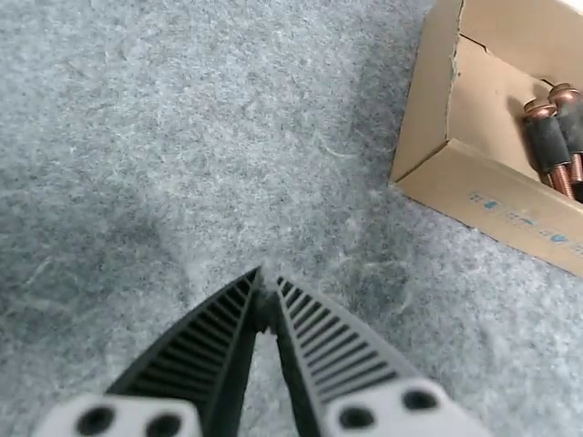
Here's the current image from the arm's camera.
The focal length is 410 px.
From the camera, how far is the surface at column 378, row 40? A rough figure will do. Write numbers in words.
Twenty-seven centimetres.
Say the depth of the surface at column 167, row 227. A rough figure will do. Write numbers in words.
Eighteen centimetres.
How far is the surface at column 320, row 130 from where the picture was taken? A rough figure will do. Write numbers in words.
Twenty-three centimetres.
